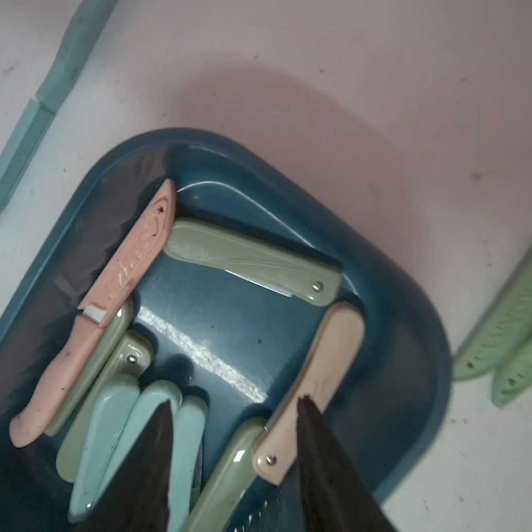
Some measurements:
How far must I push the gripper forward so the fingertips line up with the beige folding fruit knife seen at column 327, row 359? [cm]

7.3 centimeters

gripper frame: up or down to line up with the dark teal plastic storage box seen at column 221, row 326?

down

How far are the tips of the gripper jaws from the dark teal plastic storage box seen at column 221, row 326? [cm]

11.2 centimeters

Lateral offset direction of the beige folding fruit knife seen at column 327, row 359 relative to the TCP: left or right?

right

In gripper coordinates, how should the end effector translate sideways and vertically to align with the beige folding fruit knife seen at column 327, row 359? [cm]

4.5 centimeters to the right, 5.5 centimeters down

